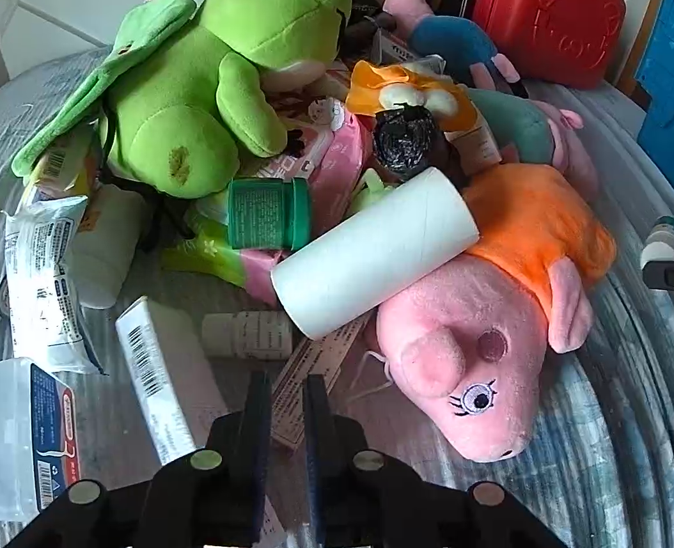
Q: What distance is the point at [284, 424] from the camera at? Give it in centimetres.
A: 18.8 centimetres
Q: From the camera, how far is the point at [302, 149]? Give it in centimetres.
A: 25.3 centimetres
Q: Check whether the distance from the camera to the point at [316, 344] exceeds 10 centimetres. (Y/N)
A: Y
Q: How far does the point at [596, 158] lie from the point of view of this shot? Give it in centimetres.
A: 44.0 centimetres
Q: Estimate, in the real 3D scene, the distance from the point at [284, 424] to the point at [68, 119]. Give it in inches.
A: 8.6 inches
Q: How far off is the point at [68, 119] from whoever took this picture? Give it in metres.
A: 0.184 metres
